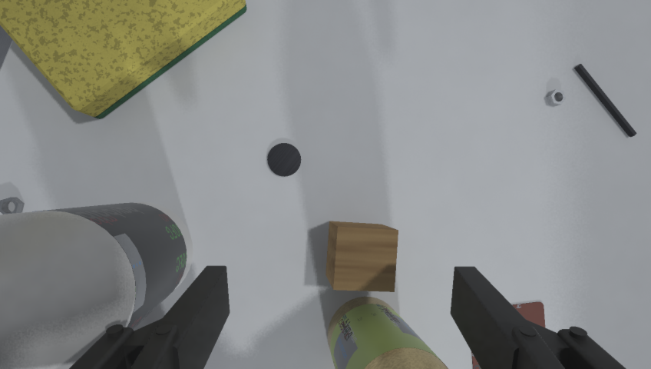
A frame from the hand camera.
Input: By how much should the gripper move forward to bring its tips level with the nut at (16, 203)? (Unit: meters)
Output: 0.05
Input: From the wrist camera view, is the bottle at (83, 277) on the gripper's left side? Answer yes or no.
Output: Yes.
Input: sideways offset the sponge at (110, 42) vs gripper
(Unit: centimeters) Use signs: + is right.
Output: -12
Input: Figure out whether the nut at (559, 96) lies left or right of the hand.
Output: right
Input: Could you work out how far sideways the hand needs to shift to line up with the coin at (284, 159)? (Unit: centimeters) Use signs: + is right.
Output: -3
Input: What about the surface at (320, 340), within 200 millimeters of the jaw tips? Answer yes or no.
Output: Yes.
